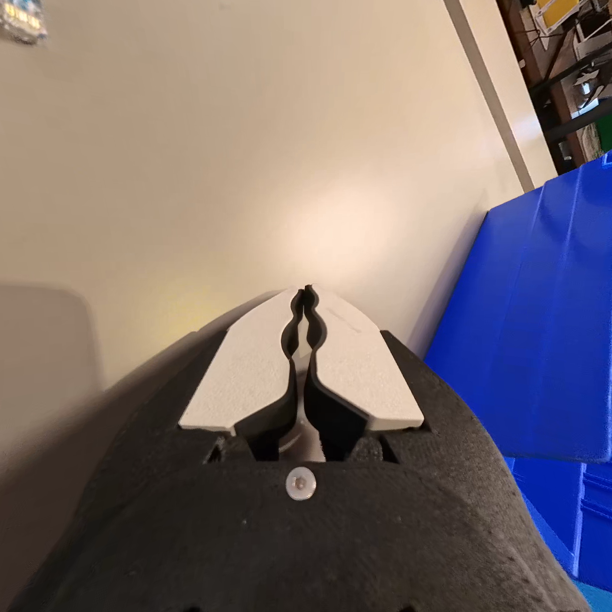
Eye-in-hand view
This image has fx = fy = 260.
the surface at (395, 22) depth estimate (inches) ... 9
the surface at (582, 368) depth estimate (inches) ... 5
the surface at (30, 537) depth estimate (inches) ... 3
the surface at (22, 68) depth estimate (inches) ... 4
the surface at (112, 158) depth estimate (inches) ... 4
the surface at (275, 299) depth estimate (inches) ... 4
